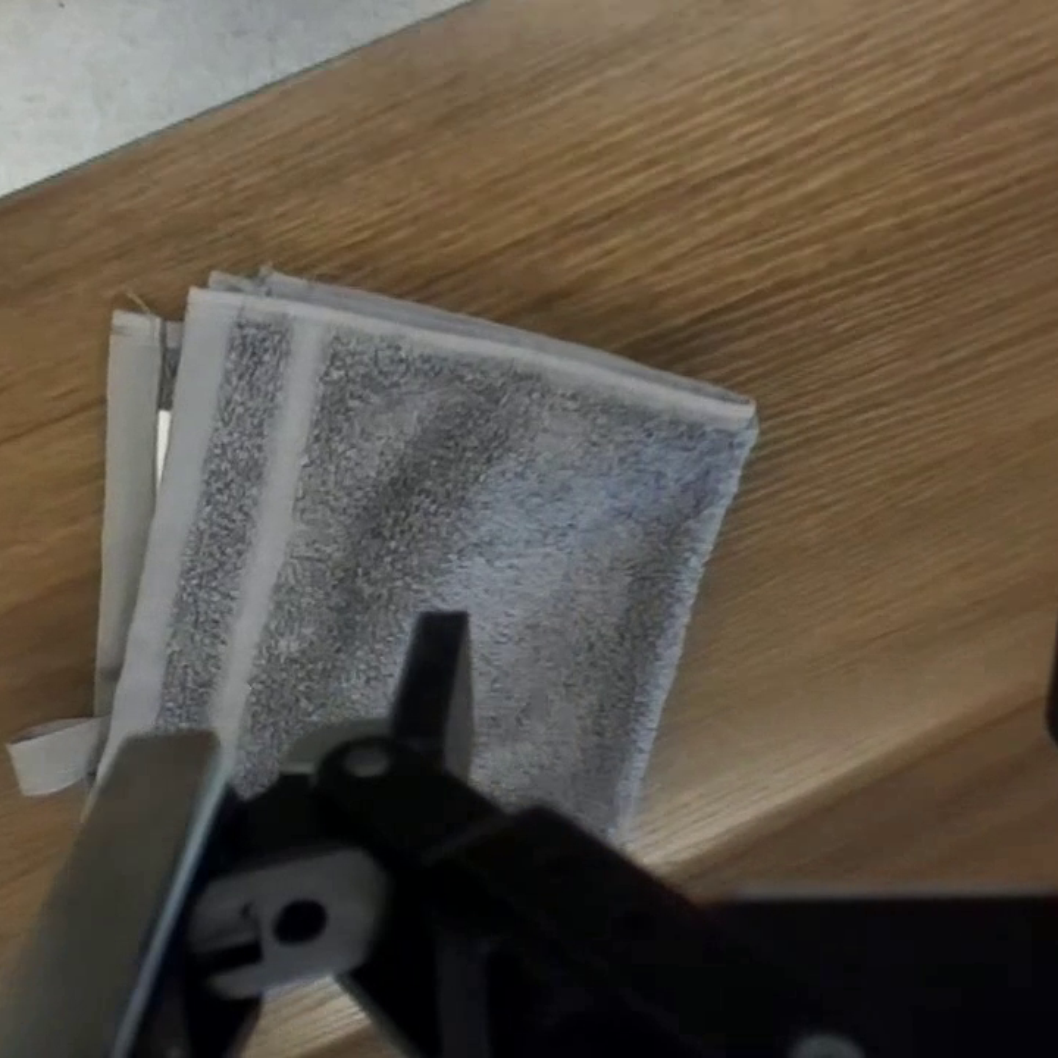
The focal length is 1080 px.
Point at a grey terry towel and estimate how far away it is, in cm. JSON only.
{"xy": [431, 460], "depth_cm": 30.6}
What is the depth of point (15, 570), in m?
0.33
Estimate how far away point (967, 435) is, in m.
0.36
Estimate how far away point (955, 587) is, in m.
0.37
